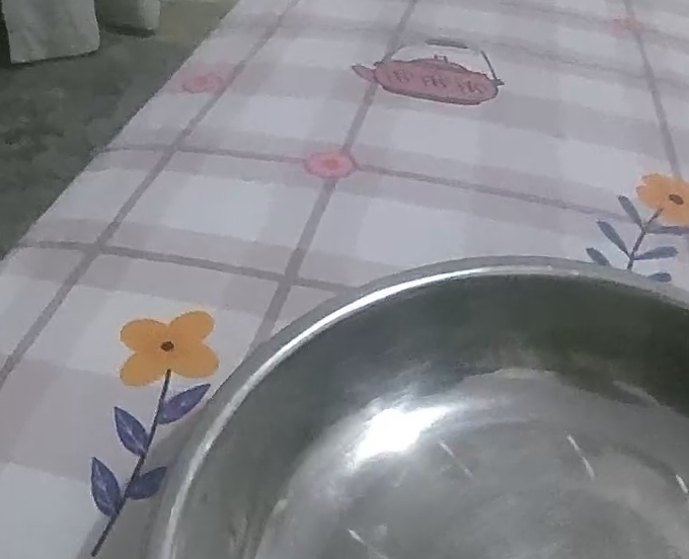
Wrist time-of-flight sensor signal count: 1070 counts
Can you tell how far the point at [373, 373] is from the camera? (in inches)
~7.6in
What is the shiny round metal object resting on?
A checked tablecloth.
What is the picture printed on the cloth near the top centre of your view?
It is a pinkish-red teapot with a handle over the top.
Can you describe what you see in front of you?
I see a shiny, empty-looking metal bowl on a table covered with a pale checked cloth. The cloth is printed with orange flowers, small pink flowers and a reddish teapot. A grey floor shows at the upper left, with some pale objects at the top edge.
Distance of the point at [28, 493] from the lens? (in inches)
~7.5in
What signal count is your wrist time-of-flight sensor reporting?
My wrist time-of-flight sensor is reporting 1070 counts.
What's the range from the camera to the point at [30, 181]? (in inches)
~47.6in
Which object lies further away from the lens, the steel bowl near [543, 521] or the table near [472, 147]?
The table
